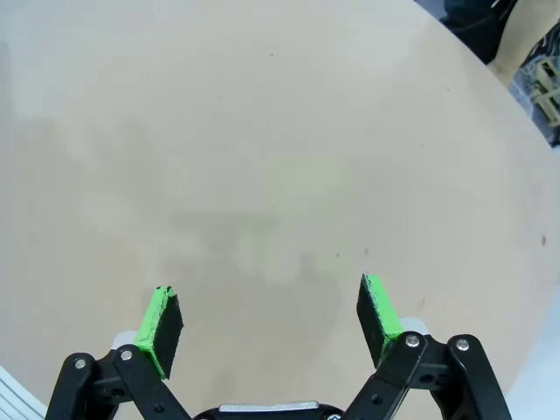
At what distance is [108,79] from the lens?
24.8 cm

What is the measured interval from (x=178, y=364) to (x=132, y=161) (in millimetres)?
174

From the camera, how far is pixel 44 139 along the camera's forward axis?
0.230 m

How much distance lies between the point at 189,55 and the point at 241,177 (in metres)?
0.130

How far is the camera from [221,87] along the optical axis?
0.870ft

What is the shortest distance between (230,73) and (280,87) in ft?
0.158

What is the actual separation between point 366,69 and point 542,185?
0.994 ft

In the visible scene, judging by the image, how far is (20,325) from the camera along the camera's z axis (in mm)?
209

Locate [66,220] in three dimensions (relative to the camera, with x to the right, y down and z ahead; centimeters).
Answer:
(-18.3, 0.3, 22.9)

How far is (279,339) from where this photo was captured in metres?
0.252

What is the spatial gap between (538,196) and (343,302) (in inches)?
12.65

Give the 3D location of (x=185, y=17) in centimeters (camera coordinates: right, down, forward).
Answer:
(-9.6, -20.2, 26.8)

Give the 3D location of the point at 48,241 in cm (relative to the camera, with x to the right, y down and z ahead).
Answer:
(-20.2, 2.2, 22.3)

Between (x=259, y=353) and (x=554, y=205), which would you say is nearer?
(x=259, y=353)

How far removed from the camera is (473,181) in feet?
1.003

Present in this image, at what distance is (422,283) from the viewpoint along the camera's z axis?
0.281 m

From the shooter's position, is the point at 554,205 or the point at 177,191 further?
the point at 554,205

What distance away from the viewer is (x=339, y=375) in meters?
0.258

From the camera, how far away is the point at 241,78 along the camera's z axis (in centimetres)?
26.9

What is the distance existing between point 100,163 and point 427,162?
1.014 ft
